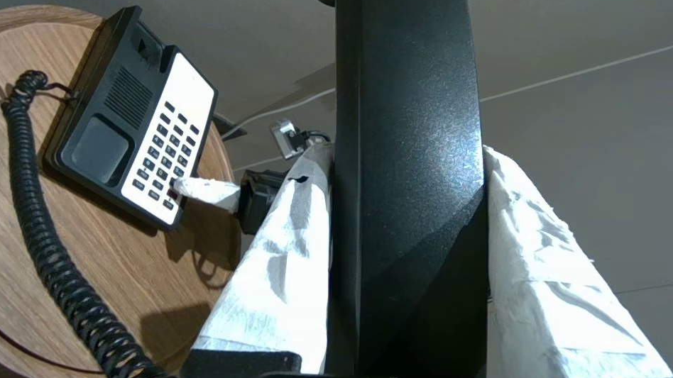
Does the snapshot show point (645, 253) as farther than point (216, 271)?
Yes

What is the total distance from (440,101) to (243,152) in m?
1.20

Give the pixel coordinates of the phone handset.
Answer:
(403, 154)

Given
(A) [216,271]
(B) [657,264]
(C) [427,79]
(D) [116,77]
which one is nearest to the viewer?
(C) [427,79]

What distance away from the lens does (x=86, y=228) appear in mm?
464

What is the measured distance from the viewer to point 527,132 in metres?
0.99

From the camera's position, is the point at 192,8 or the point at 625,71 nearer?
the point at 192,8

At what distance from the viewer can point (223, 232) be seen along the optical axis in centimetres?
66.2

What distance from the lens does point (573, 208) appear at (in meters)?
0.91

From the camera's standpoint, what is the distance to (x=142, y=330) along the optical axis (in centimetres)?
49.4

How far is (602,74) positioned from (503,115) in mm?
221

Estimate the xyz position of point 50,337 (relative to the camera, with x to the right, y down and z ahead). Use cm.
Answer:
(-24.3, 12.6, 40.6)

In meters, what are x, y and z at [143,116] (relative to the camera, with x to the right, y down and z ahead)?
(-0.207, -0.078, 0.504)

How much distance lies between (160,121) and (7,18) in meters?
0.16

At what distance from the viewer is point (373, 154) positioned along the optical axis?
0.10 meters

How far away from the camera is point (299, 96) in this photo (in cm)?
100.0

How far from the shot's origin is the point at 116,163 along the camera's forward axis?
474 mm

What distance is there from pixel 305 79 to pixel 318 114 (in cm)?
17.1
